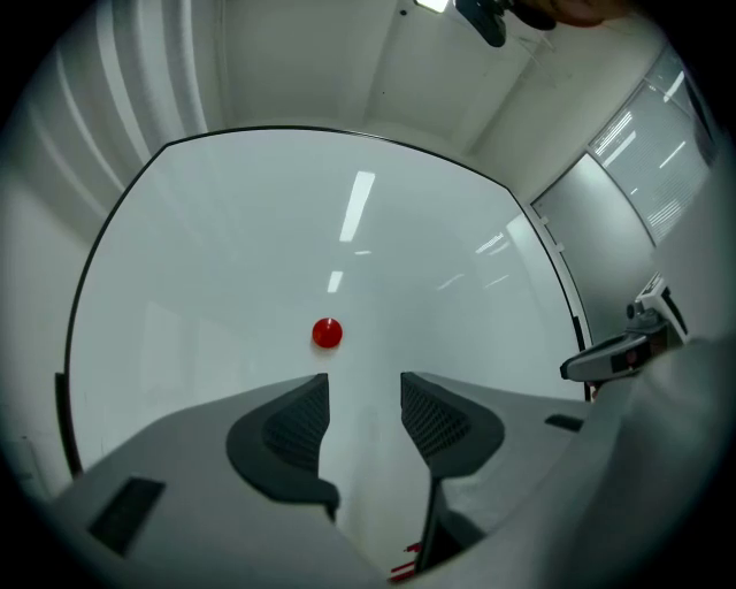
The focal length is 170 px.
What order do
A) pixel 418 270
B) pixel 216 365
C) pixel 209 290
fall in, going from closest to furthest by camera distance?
pixel 216 365 < pixel 209 290 < pixel 418 270

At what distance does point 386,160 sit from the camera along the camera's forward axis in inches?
13.24

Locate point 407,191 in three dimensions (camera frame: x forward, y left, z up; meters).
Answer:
(0.303, -0.080, 0.196)

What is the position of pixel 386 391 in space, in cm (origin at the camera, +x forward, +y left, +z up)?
(16.6, -2.1, -10.4)

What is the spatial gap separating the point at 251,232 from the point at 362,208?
0.163 metres

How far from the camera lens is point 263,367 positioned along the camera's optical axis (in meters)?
0.145

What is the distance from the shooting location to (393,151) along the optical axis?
14.48 inches

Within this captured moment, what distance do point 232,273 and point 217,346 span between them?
0.270 feet

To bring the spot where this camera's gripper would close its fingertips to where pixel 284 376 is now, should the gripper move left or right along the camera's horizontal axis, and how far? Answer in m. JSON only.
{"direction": "left", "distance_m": 0.086}

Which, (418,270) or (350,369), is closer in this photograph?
(350,369)

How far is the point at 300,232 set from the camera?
20.9cm

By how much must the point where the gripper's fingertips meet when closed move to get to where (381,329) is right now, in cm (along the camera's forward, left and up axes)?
(8.0, -0.8, 1.2)

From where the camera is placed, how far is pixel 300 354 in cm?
15.9

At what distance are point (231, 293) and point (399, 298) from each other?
0.634 ft

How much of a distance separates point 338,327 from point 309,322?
3.1cm

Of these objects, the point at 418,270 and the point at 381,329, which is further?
the point at 418,270

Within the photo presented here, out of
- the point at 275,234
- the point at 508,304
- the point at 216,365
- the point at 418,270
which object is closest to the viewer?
the point at 216,365

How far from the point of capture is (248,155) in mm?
245

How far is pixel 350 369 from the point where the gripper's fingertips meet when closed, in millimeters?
66

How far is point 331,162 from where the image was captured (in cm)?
28.4

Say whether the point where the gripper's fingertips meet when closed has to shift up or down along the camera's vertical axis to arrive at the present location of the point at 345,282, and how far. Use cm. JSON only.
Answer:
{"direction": "up", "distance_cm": 6.5}

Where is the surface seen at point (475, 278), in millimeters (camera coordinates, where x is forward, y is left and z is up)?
(263, -183, 23)

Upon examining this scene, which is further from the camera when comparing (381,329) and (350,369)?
(381,329)

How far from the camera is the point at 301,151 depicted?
0.922 feet

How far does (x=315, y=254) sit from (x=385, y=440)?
222mm

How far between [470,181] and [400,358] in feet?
1.843

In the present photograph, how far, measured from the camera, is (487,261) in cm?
29.1
